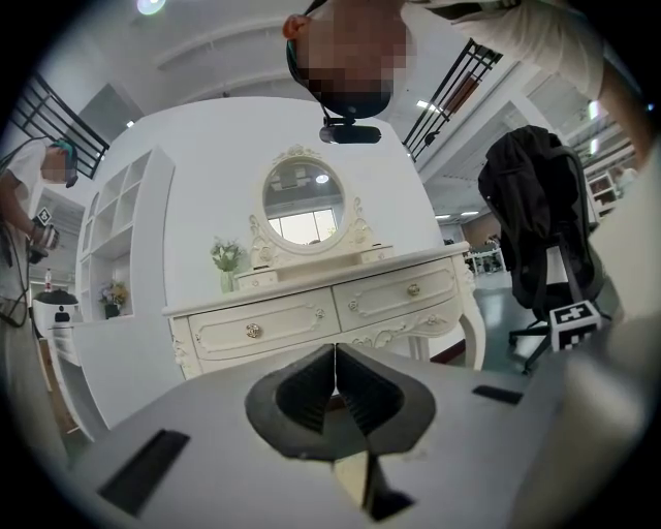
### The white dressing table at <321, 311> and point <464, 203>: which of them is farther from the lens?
Point <464, 203> is deeper.

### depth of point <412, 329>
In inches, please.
14.7 in.

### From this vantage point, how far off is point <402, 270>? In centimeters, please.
Its depth is about 39.3 cm.

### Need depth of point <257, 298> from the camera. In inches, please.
About 13.4 in from the camera.

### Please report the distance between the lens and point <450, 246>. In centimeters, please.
Roughly 42.2 cm.

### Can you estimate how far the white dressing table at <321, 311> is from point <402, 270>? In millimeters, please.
That's roughly 236 mm.

